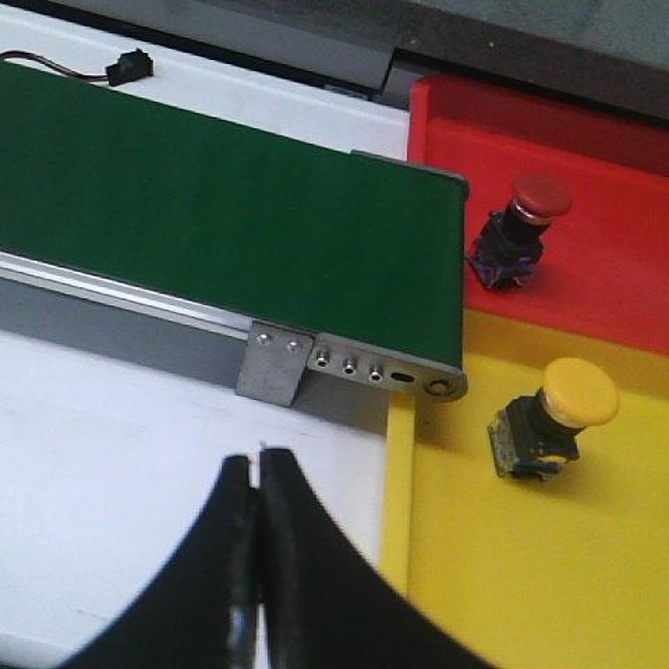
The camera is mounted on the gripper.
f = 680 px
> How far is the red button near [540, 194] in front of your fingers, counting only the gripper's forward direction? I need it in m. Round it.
~0.32 m
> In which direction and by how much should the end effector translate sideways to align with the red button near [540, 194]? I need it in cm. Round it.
Right 18 cm
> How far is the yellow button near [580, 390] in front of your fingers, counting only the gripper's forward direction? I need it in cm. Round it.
~20 cm
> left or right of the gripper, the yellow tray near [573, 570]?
Right
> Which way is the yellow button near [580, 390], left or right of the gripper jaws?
Right
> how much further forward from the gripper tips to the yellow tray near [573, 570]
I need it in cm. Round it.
~19 cm
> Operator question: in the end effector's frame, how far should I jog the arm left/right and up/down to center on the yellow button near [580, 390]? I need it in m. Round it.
Right 0.16 m; down 0.08 m
